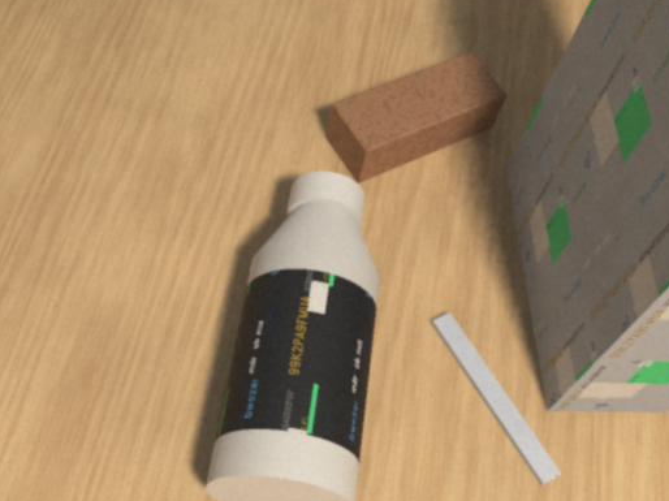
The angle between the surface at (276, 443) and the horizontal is 11 deg.
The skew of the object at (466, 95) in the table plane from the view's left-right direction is 31 deg.
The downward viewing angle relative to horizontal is 58 deg.
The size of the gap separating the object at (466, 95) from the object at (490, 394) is 7.3 cm.
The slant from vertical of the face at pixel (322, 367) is 76 deg.
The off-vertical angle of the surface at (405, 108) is 90 deg.
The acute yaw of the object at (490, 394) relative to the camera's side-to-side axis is 60 deg.
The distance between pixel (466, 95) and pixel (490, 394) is 13.7 cm.
